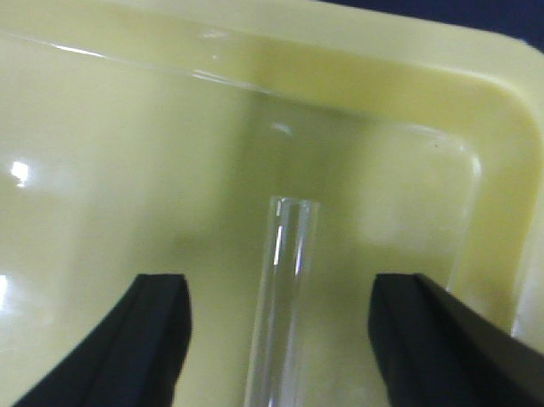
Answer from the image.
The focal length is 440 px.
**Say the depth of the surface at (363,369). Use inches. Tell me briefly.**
Roughly 6.6 in.

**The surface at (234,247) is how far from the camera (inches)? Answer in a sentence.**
The depth is 7.1 in.

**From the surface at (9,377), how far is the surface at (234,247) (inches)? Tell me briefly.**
Straight line: 4.6 in.

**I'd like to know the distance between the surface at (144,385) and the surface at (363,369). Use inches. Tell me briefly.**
Looks like 4.5 in.

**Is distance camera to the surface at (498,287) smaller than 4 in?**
no

